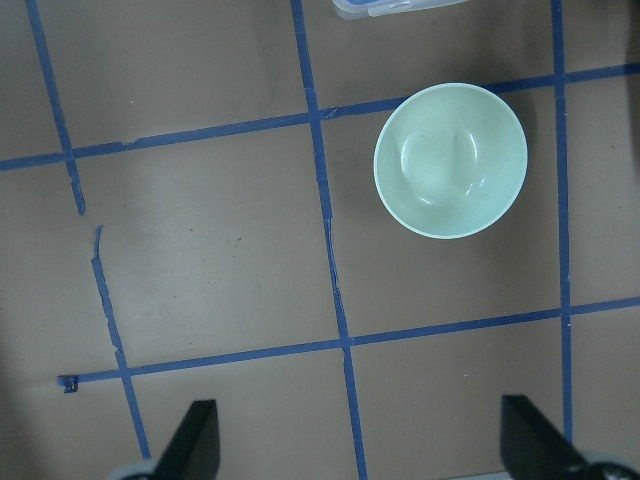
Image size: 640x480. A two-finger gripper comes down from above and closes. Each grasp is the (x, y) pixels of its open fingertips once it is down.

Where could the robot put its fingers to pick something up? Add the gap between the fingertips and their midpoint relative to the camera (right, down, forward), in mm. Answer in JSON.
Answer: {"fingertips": [[449, 136], [466, 76]], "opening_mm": 54, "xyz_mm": [124, -122, 426]}

